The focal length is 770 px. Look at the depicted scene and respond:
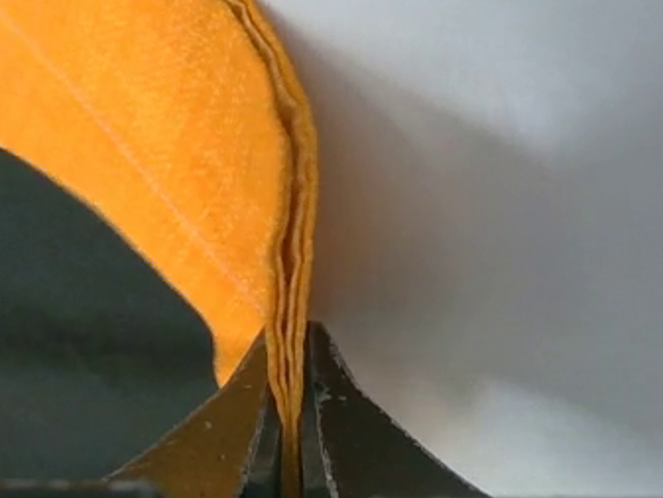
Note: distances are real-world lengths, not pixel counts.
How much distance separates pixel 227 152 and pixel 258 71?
1.8 centimetres

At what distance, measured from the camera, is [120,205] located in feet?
0.542

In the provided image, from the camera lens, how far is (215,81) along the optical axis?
0.137 meters

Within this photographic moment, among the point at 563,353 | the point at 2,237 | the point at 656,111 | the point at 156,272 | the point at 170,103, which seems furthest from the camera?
the point at 2,237

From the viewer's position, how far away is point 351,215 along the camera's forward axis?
5.13 inches

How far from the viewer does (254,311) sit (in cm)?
15.3

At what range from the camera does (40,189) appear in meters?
0.179

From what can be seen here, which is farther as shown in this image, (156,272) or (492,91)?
(156,272)

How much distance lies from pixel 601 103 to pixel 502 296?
3.4cm

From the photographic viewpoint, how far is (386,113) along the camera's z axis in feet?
0.383

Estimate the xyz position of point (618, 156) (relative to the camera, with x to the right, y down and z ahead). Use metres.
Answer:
(0.036, -0.012, 0.098)

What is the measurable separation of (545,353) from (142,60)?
0.296 ft

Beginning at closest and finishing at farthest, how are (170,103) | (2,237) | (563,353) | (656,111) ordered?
(656,111) → (563,353) → (170,103) → (2,237)

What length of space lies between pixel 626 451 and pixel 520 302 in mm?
27

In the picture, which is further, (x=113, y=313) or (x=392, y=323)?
(x=113, y=313)

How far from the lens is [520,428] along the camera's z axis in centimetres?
12.6

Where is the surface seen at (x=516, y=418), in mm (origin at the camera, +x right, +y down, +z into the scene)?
(30, 27, 126)

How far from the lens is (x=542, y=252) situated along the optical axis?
0.110 metres

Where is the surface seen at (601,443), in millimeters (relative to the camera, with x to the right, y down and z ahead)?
(41, 29, 118)

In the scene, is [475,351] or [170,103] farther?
[170,103]

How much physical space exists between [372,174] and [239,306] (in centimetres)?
4.7

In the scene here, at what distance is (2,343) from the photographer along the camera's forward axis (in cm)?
21.5

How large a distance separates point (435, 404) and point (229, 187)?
5.4 centimetres
